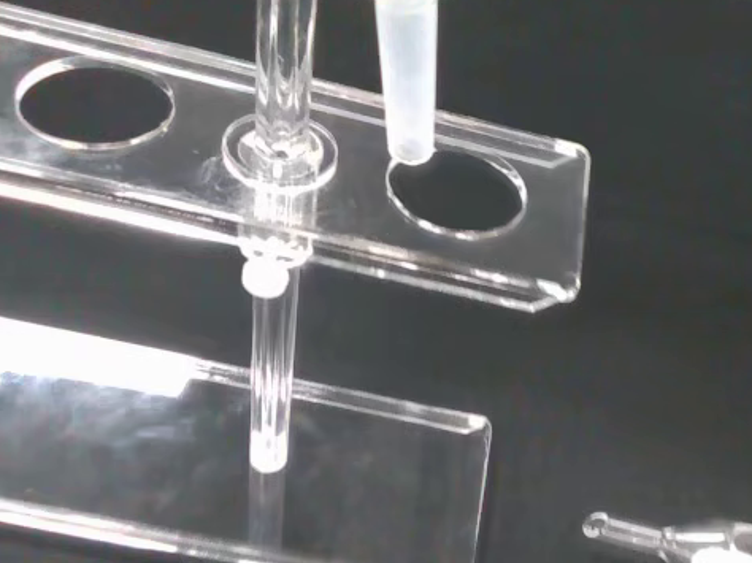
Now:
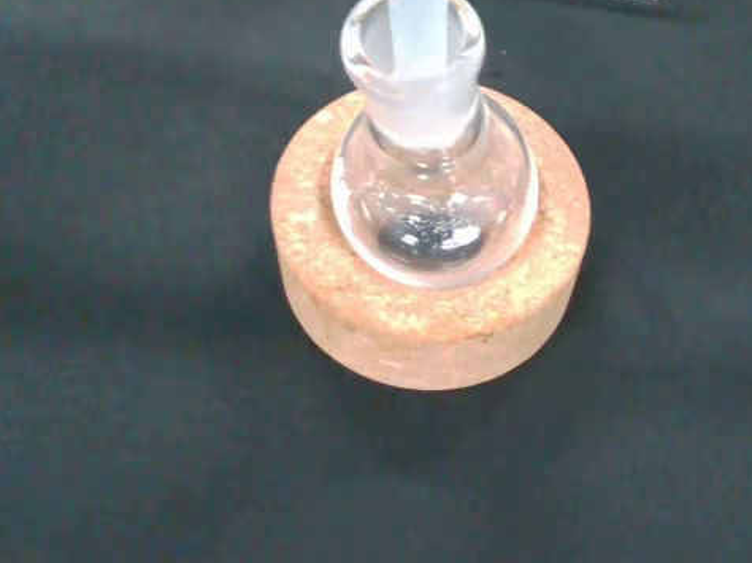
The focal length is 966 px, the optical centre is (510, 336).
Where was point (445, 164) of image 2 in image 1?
out of view
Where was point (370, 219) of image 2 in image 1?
out of view
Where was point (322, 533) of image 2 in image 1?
out of view
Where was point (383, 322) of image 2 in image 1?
out of view
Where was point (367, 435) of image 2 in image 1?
out of view
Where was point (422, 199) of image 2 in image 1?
out of view
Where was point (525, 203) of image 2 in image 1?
out of view
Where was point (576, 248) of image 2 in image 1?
out of view
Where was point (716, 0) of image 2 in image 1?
out of view
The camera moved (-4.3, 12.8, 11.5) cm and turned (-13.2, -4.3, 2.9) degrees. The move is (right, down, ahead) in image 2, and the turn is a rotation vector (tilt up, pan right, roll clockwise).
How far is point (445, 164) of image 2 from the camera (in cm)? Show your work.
In image 1: out of view, so can't triangulate
Depth by eye: about 21.6 cm
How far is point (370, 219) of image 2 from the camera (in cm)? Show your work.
In image 1: out of view, so can't triangulate
Depth by eye: about 22.4 cm
